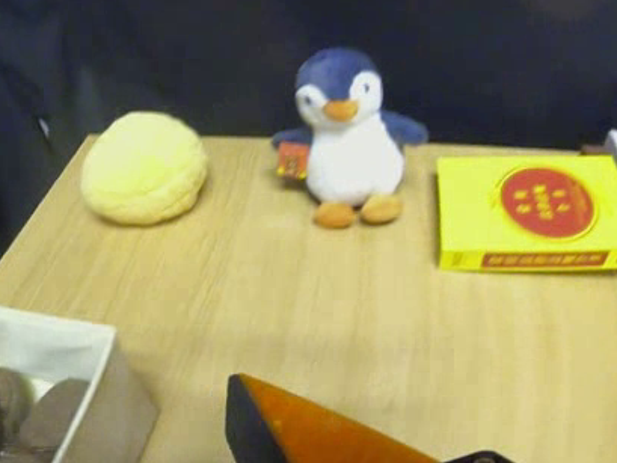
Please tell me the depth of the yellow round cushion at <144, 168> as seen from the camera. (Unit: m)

Somewhere near 0.559 meters.

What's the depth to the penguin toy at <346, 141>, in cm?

It's 57.1 centimeters away.

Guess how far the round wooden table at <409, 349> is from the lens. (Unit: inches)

The depth is 19.2 inches.

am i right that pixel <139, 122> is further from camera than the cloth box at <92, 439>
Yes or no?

Yes.

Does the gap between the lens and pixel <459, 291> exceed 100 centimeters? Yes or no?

No.

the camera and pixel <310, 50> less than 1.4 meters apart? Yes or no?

Yes.

